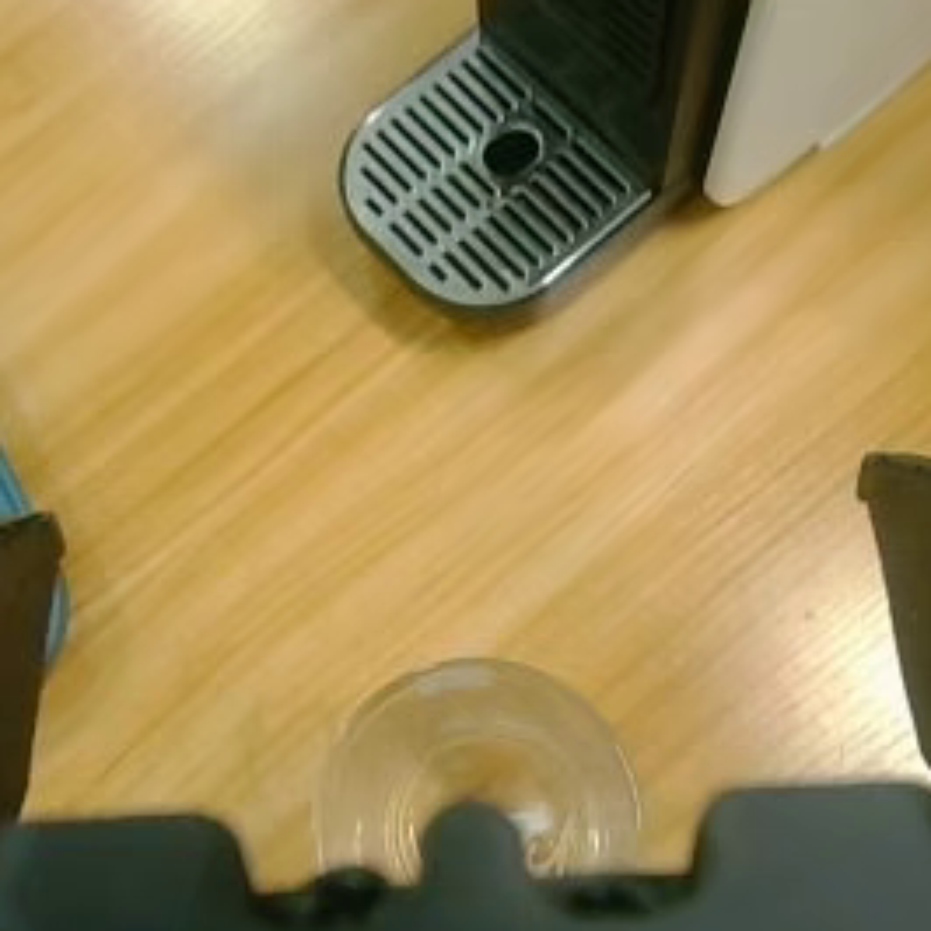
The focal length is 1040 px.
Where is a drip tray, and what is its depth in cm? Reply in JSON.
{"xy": [477, 180], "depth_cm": 32.3}
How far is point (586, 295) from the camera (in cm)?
33.9
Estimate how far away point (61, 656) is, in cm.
32.2
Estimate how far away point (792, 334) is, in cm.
33.1
